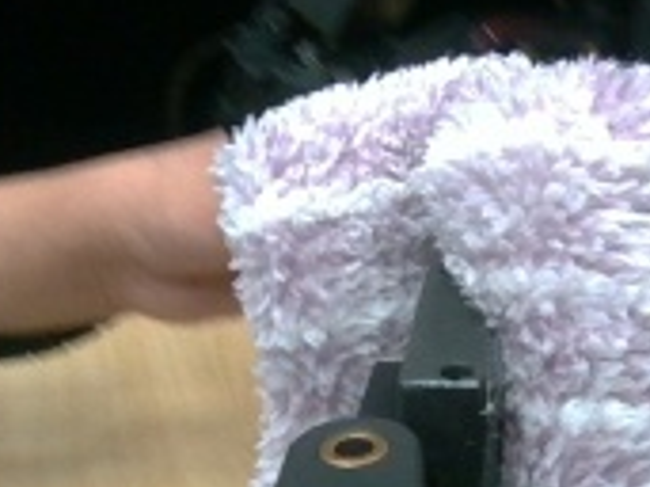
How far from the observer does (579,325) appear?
8.0 centimetres

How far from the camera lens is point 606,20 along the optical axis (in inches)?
8.74

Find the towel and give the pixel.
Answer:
[594,325]

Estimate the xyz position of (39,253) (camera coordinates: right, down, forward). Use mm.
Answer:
(-97, 4, 317)

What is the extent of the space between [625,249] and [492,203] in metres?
0.015

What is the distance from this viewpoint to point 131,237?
30.8 cm

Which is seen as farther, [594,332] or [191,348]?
[191,348]

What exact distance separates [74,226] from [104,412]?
121 mm

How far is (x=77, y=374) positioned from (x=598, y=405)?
1.231ft

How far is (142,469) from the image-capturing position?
14.59 inches

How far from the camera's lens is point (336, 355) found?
10.6 centimetres

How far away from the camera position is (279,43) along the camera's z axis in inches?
10.41

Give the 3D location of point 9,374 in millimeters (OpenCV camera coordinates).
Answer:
(-143, 62, 424)

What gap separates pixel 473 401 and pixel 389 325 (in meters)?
0.031

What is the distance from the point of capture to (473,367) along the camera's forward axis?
3.00 inches

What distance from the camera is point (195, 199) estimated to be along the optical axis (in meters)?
0.296

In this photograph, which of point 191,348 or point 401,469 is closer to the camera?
point 401,469
